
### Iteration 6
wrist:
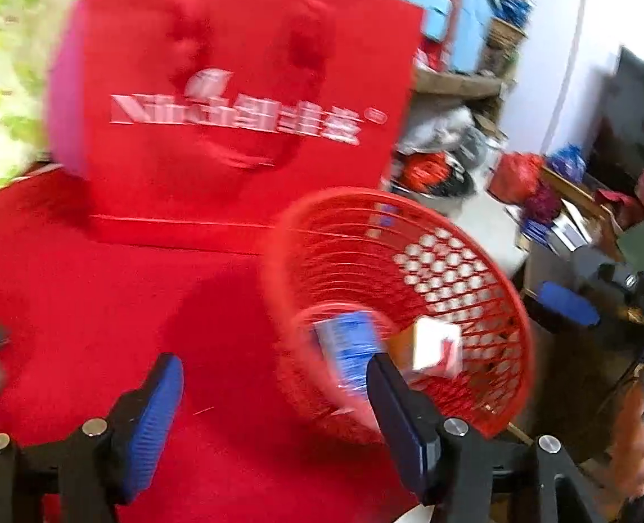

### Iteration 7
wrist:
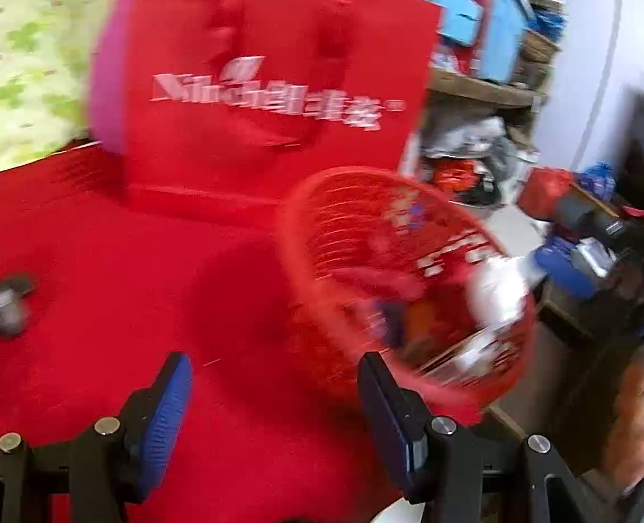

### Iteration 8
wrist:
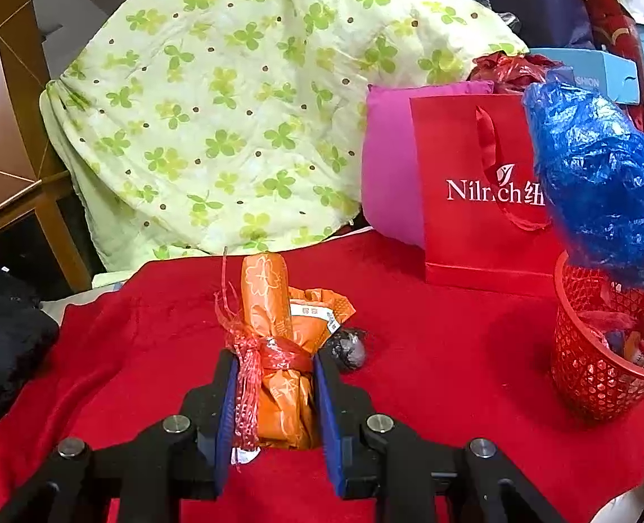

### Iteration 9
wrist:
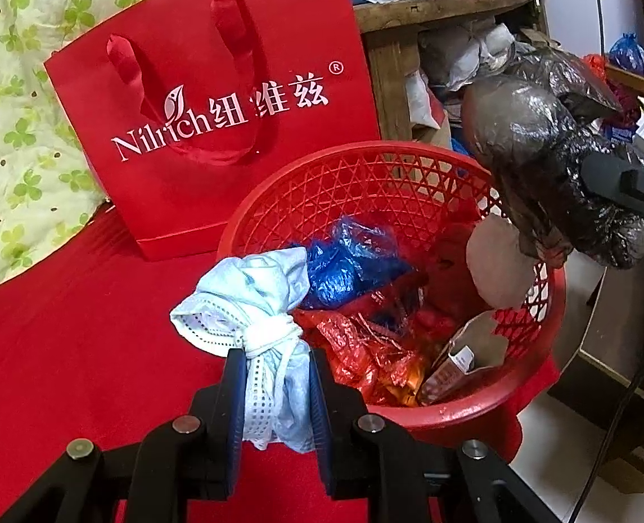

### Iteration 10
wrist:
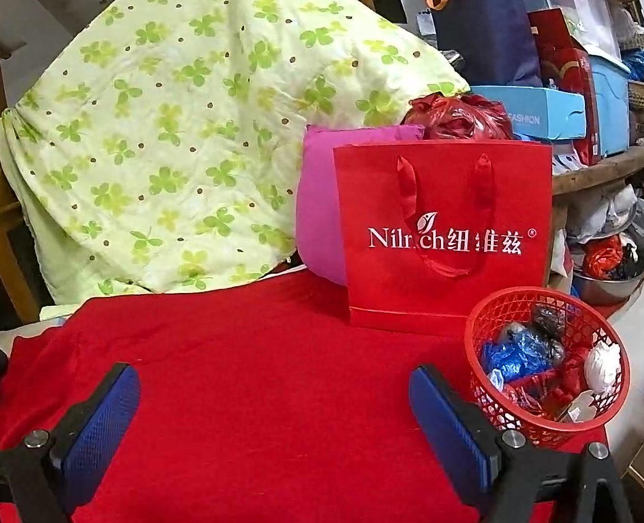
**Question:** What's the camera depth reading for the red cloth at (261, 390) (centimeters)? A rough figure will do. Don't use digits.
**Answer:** Fifty-four centimetres

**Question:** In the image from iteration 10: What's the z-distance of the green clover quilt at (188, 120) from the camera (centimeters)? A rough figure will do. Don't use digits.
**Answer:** One hundred one centimetres

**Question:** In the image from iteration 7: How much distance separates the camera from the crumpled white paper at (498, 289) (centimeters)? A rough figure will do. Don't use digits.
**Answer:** Twenty-four centimetres

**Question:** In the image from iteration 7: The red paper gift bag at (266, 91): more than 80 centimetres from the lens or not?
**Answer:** No

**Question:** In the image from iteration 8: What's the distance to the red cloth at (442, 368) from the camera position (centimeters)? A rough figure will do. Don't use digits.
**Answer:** Forty-four centimetres

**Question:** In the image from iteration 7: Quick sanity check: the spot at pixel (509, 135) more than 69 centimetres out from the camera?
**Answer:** Yes

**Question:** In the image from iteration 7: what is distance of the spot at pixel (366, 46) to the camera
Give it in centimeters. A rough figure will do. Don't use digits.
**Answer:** Thirty-one centimetres

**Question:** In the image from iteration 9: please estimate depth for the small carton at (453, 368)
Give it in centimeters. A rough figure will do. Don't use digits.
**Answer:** Nineteen centimetres

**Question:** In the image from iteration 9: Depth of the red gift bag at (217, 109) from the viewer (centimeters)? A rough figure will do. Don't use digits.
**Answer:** Thirty-three centimetres

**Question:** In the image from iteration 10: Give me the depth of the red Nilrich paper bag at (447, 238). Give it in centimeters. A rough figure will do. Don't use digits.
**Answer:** Fifty-two centimetres

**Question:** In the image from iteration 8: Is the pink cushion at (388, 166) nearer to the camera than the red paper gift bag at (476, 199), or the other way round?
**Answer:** The red paper gift bag

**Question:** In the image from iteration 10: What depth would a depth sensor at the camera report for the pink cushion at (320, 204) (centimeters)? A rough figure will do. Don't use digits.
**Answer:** Seventy-eight centimetres

